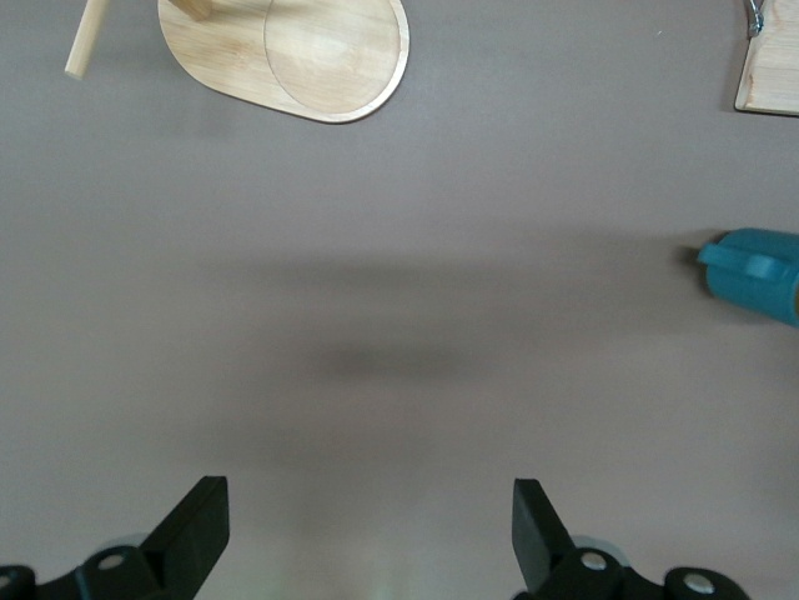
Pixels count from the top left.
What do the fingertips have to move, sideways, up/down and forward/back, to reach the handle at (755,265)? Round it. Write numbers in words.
right: thirty-two centimetres, up: seven centimetres, forward: twenty-six centimetres
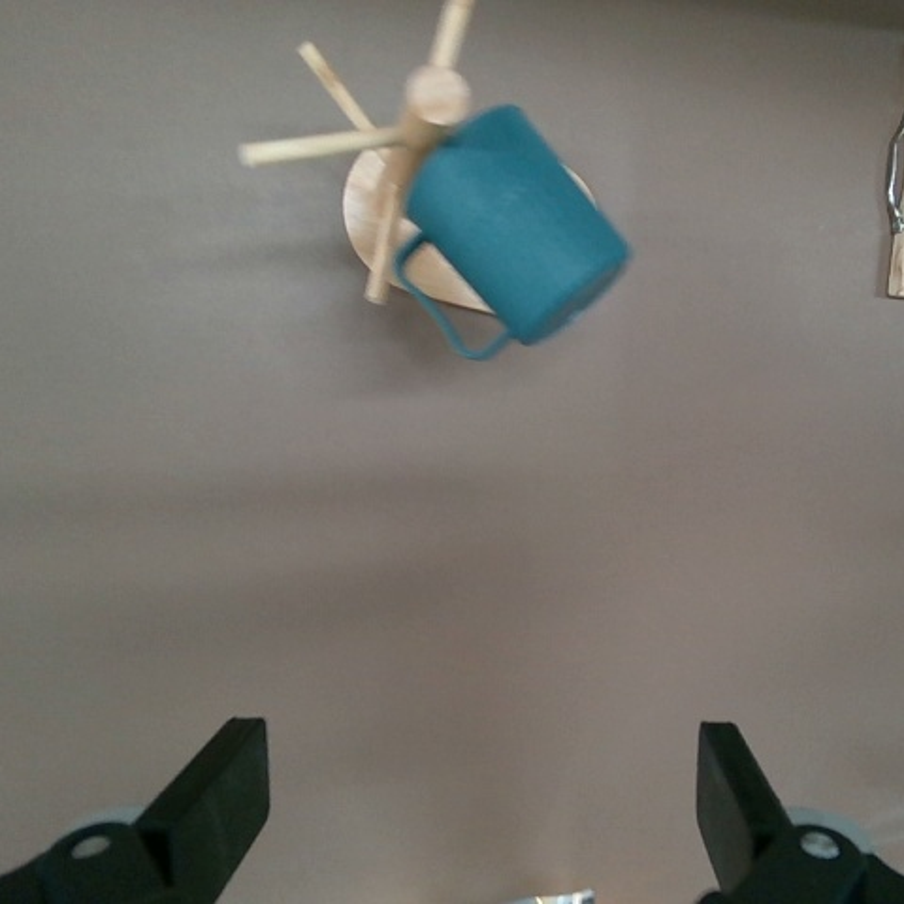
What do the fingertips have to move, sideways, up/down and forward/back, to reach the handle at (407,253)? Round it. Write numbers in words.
left: seven centimetres, up: sixteen centimetres, forward: thirty centimetres
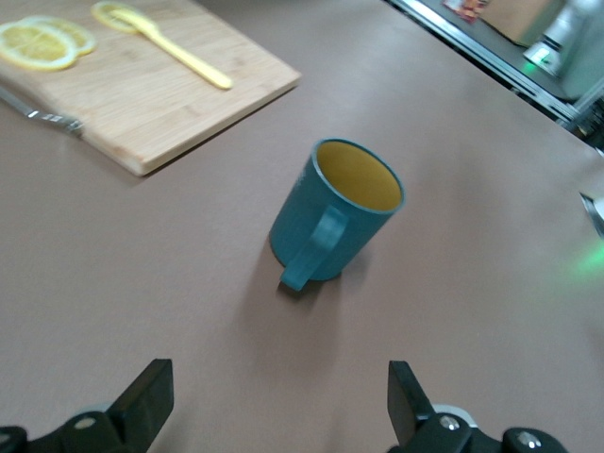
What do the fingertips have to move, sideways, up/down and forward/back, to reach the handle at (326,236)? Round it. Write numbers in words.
right: two centimetres, up: five centimetres, forward: eight centimetres
